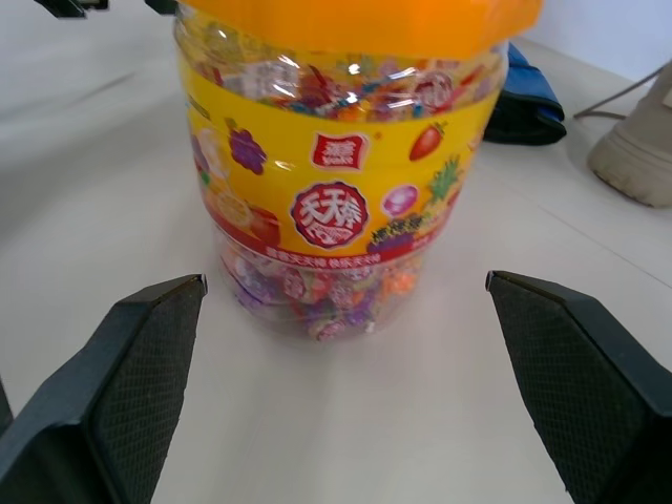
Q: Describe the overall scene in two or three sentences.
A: A clear plastic jar with an orange lid and a yellow, fruit-decorated label stands on a pale surface, filled with colourful wrapped pieces that look like sweets. Two dark gripper fingers reach in from the left and right edges. Behind the jar are a blue and black item and a beige object with a cord.
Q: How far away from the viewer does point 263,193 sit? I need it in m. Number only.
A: 0.166
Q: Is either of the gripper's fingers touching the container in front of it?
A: No, neither is touching it.
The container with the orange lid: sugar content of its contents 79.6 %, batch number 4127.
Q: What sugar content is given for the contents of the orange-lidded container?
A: 79.6 %
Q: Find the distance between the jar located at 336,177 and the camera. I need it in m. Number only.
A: 0.152
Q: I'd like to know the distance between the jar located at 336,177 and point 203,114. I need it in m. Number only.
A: 0.058
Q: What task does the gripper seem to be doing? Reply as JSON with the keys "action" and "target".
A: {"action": "approaching to grasp", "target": "clear plastic jar with an orange lid"}
